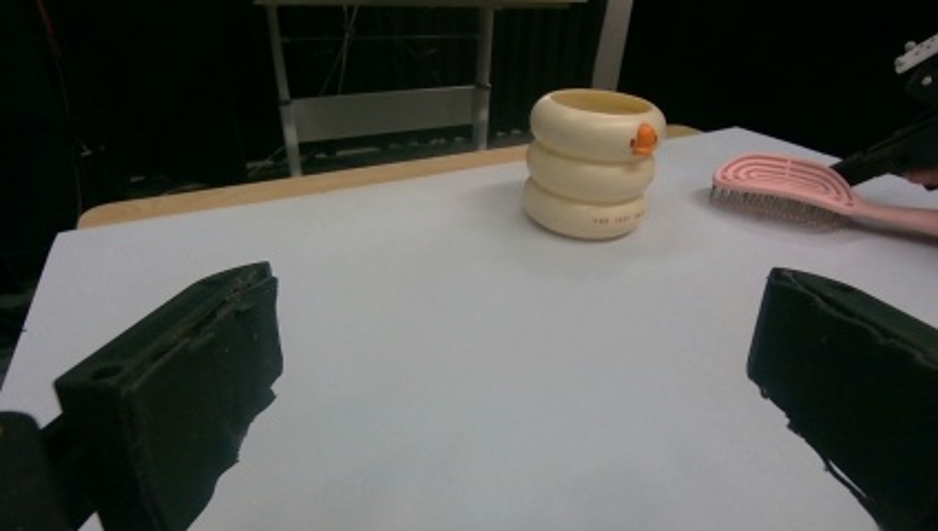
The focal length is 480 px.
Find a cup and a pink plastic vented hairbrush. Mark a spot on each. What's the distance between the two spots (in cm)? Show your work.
Cup: pixel (598, 127), depth ~ 33.6 cm
Pink plastic vented hairbrush: pixel (790, 189), depth ~ 43.0 cm
Difference in the image plane ~ 20.1 cm
Depth difference = 43.0 - 33.6 = 9.4 cm
Total distance = sqrt(difference in the image plane**2 + depth difference**2) = sqrt(20.1**2 + 9.4**2) = 22.2 cm
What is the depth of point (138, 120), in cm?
164.7
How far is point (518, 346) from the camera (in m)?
0.275
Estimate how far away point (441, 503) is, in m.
0.193
